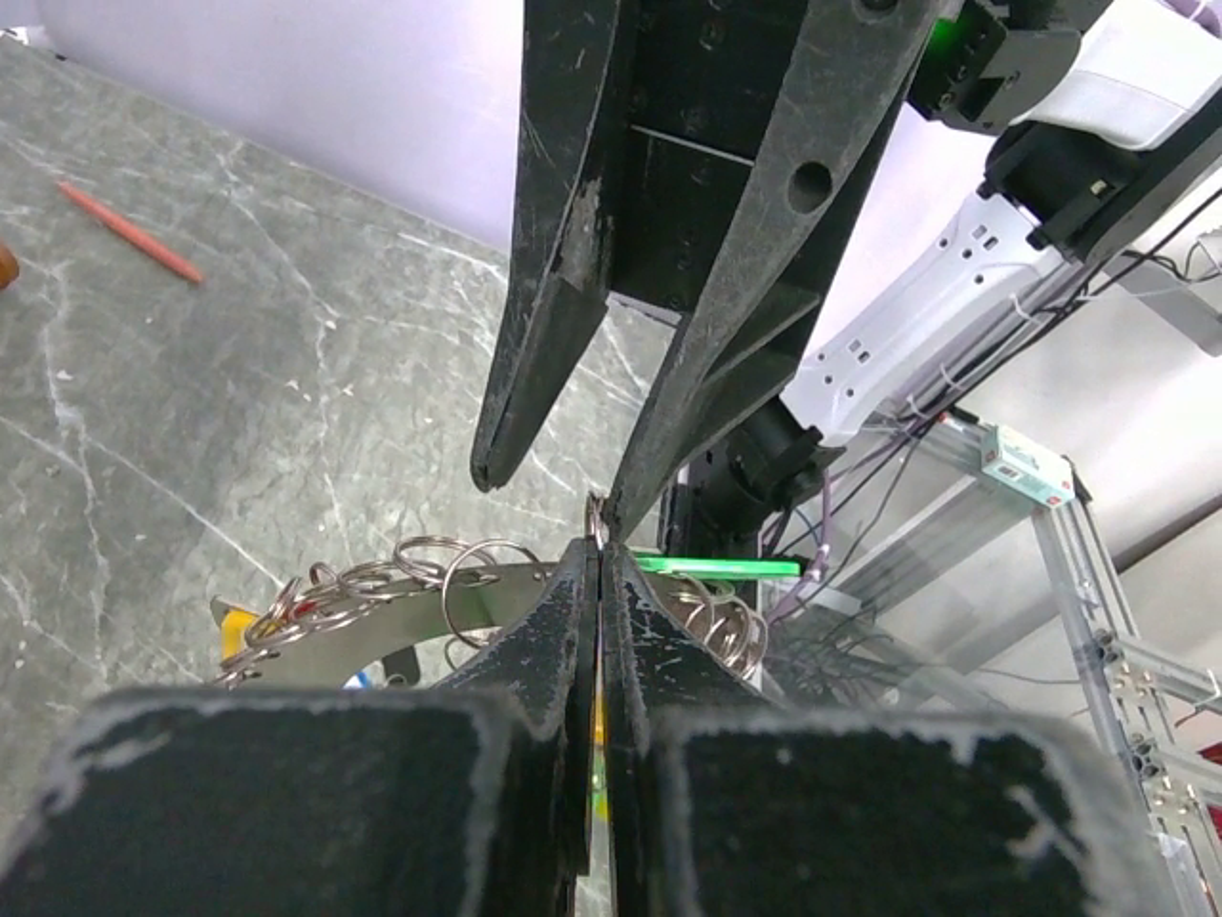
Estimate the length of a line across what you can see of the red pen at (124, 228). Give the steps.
Physical size: about 14.4 cm
Edges: (59, 182), (201, 282)
Apparent size = sqrt((201 - 59)^2 + (282 - 182)^2) = 174 px
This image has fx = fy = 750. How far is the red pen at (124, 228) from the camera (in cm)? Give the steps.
Distance from the camera = focal length * physical size / apparent size = 750 * 14.4 / 174 = 62.1 cm
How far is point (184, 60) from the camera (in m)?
0.729
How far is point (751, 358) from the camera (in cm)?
18.9
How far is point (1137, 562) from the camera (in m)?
1.299
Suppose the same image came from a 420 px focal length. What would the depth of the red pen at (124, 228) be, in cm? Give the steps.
Distance from the camera = focal length * physical size / apparent size = 420 * 14.4 / 174 = 34.8 cm
